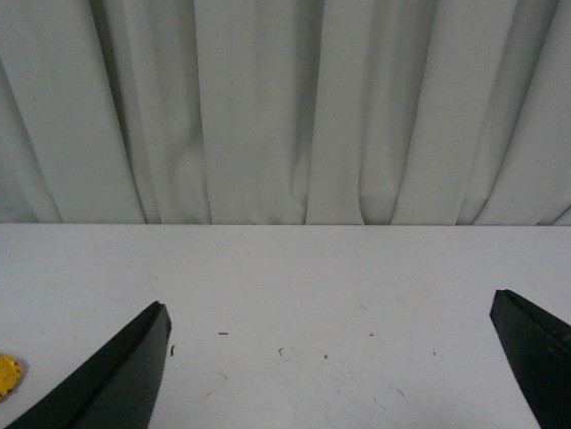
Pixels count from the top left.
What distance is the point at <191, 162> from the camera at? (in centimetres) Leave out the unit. 56.9
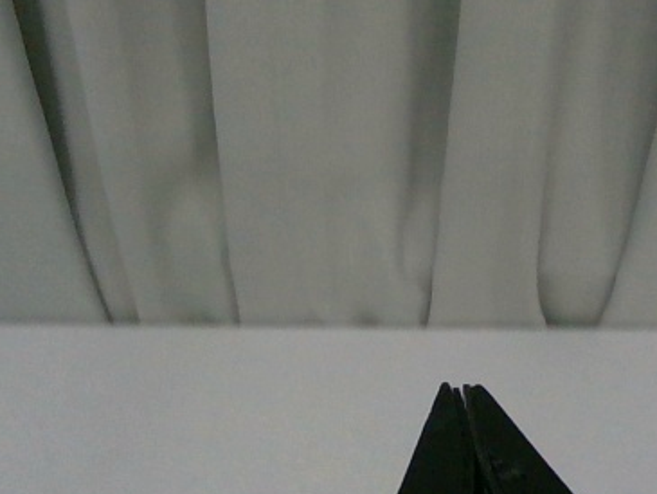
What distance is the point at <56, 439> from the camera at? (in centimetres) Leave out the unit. 46.5
